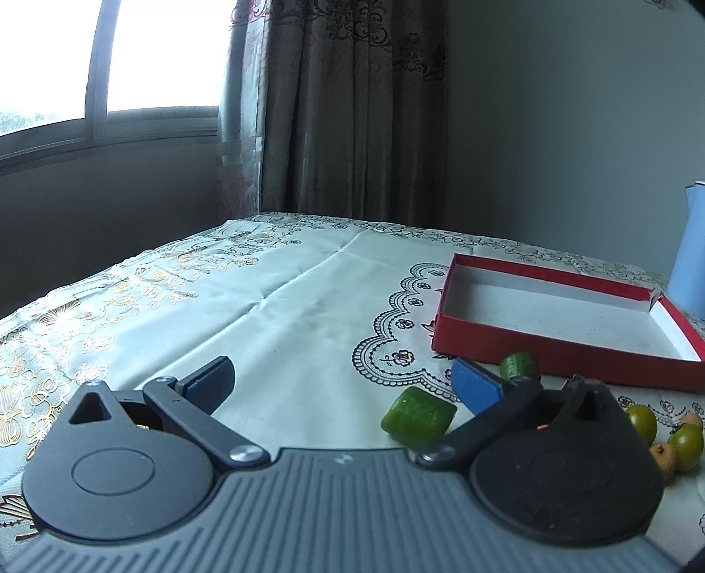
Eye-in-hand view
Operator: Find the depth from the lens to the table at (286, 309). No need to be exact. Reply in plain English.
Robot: The table at (286, 309) has a depth from the camera of 32 cm.
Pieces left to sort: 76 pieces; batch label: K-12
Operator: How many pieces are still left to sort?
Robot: There are 76 pieces left to sort.
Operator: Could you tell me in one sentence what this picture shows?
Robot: A robot gripper faces a table with a patterned pale cloth, holding a shallow red-sided box, green chunks and some small round fruits, with a curtain and window behind.
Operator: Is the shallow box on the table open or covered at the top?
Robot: It is open at the top.
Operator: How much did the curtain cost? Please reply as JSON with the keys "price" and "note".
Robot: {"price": null, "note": "The photo doesn't show what the curtain cost, so I can't tell."}
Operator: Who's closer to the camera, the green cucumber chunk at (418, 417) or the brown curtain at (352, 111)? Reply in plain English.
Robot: Of the green cucumber chunk at (418, 417) and the brown curtain at (352, 111), the shallower in depth is the green cucumber chunk.
